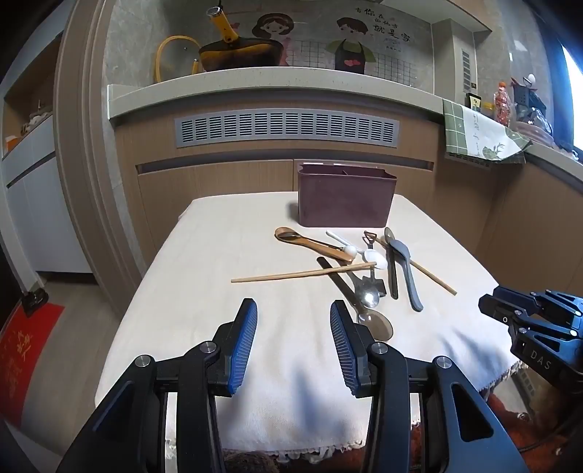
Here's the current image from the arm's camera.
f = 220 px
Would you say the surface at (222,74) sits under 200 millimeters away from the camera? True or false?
False.
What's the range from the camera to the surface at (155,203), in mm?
555 millimeters.
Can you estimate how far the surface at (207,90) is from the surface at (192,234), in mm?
340 millimeters.
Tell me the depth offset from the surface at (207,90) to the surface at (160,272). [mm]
-99 millimeters.
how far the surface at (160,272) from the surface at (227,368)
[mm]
296 millimeters.
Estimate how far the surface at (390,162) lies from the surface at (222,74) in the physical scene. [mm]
506 millimeters.
